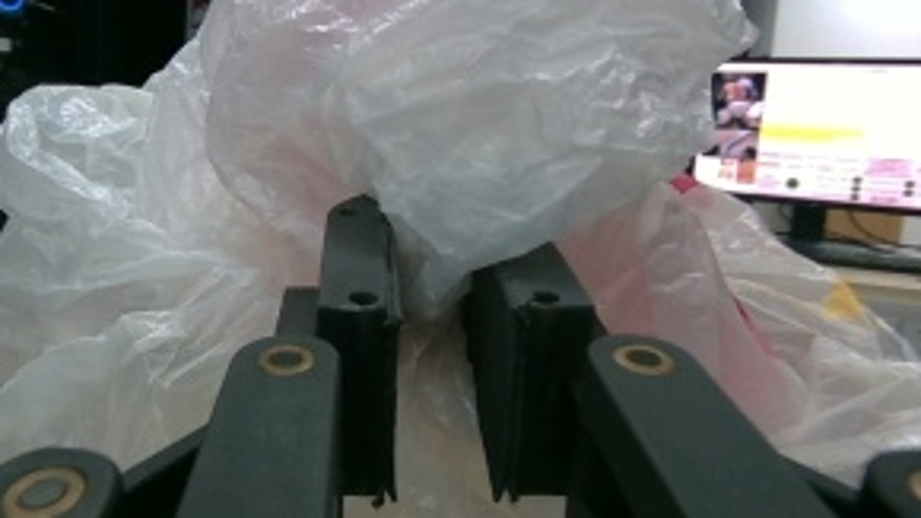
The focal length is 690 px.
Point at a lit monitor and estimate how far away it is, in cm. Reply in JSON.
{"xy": [859, 135], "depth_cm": 155.4}
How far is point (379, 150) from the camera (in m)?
0.115
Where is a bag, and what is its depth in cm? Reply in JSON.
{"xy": [490, 33], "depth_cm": 11.0}
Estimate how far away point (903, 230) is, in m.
1.609
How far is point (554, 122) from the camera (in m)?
0.104
